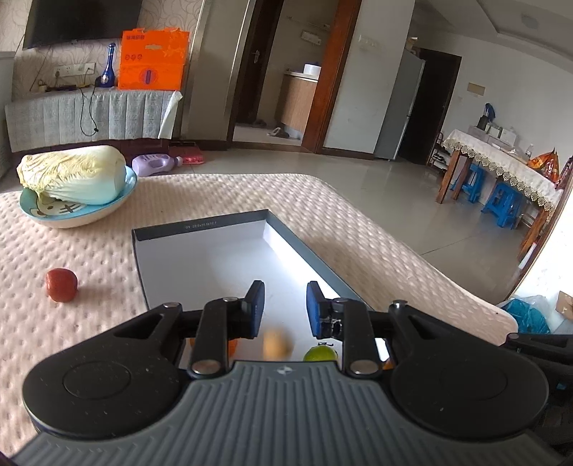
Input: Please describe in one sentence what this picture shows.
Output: A black gripper is positioned in front of a pale, dark-rimmed container on a quilted surface, with a cabbage-like item in a dish to the left and a tiled room in the background.
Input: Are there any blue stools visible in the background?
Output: Yes, blue stools are visible beneath the table on the right.
Input: How far off is the green fruit at pixel (319, 353) from whoever took this picture?
Output: Roughly 19.2 cm.
Input: If you measured from the camera, would the red fruit at pixel (61, 285) or the point at (360, 286) be closer?
Output: The red fruit at pixel (61, 285).
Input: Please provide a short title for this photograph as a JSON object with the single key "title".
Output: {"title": "Robotic Gripper above a Container on a Quilted Surface"}
